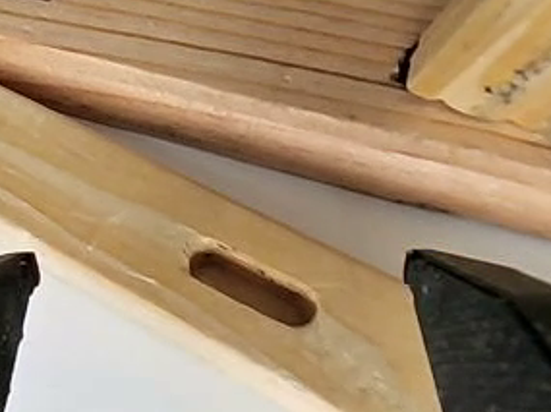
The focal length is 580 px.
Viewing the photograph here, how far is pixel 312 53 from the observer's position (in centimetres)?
17.2

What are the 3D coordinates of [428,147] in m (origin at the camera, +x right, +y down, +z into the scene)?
(0.039, -0.015, 0.158)

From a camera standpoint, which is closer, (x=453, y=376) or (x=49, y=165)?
(x=453, y=376)

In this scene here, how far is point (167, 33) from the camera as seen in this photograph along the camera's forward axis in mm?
169

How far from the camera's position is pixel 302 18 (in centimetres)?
18.0

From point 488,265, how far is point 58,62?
0.421ft

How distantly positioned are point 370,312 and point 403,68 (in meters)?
0.07

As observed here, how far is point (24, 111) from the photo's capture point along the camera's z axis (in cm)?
15.2

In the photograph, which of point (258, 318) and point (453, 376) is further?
point (258, 318)

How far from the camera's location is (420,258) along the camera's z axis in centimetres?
9.9

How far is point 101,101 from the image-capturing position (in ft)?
0.56

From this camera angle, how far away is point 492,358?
2.99 inches

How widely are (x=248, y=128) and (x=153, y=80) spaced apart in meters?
0.03

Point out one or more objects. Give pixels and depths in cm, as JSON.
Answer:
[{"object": "slotted leg", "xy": [225, 291], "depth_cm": 13.7}]

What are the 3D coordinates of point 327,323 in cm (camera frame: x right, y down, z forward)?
(1.1, 2.6, 13.1)

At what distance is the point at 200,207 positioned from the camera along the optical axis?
143 millimetres

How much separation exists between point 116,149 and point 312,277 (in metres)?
0.06
